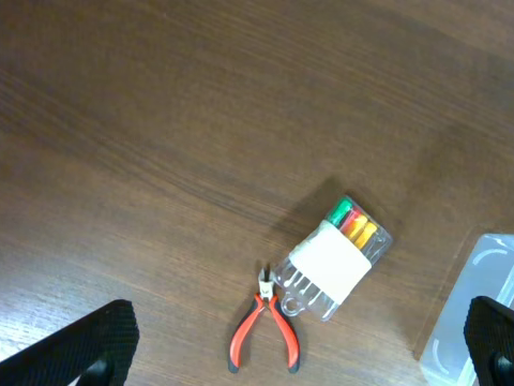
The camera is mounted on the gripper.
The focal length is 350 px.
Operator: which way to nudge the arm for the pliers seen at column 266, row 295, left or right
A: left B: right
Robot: A
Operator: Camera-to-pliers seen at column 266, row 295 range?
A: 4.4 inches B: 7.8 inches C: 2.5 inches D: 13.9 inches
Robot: D
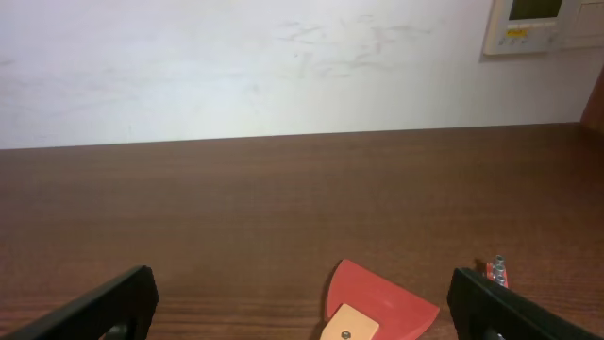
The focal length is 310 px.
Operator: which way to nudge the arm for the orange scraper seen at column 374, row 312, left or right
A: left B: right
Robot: B
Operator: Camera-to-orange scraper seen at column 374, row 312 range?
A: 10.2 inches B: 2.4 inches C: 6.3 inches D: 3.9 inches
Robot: A
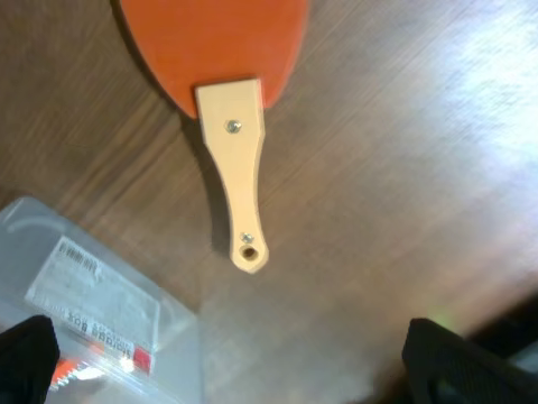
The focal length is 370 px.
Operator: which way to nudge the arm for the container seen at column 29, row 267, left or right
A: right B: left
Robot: B
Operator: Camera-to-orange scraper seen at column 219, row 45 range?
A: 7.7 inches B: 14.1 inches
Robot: A
